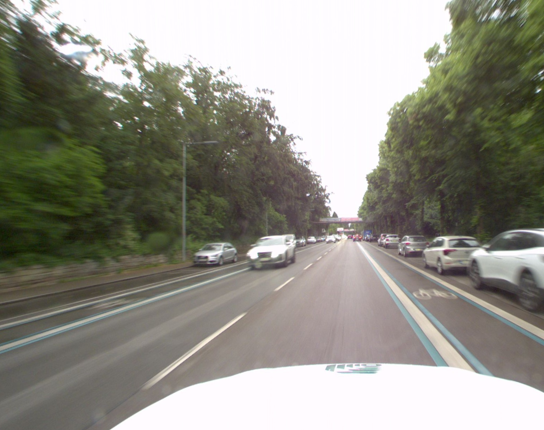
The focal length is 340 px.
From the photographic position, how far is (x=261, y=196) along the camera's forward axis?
3627 centimetres

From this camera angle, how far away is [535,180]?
2162 centimetres

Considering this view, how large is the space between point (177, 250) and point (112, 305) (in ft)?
52.0

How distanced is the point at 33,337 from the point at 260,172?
35103mm

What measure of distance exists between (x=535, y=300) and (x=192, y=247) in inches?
970

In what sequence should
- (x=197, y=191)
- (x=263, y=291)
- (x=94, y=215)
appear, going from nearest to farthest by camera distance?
(x=263, y=291)
(x=94, y=215)
(x=197, y=191)

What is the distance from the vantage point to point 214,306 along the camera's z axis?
8163 mm

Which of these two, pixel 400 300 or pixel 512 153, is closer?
pixel 400 300

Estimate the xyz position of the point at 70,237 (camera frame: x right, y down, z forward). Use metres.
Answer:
(-9.23, 1.16, 19.04)

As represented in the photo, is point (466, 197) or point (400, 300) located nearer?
point (400, 300)

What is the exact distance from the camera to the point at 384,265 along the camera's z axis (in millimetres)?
15581

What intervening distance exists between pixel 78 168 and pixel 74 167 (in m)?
0.13

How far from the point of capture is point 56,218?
1591cm

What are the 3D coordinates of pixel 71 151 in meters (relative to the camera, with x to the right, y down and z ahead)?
(-7.66, -2.46, 16.06)

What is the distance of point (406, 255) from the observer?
21.7 metres

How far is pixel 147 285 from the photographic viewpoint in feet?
46.8

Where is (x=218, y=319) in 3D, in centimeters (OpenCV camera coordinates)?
(-92, 194, 672)

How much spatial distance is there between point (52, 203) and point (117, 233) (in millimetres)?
3910

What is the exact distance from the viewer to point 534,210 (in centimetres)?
2062

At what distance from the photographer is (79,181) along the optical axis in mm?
16296

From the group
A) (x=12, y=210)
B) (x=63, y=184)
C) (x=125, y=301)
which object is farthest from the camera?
(x=63, y=184)

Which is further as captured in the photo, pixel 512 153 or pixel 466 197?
pixel 466 197

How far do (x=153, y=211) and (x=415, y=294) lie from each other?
799 inches
